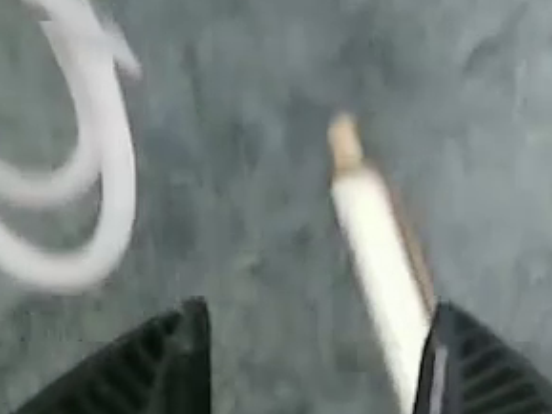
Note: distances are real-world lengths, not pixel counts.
How far from point (484, 247) is point (4, 195)?
10.3 centimetres
I want to know how far point (4, 195) is from the camera.
18.2 centimetres
How far from the camera would you say point (484, 247) is?
18.7 centimetres
Point (260, 63) — depth?
19.8 centimetres
How far from the camera would you say point (262, 313) is?
17.8 centimetres
What distance separates point (230, 33) from the camera?
20.0 centimetres
Find the depth of point (260, 308).
17.9 centimetres
Would you say point (312, 390) sits under 8 centimetres away from the camera?
no
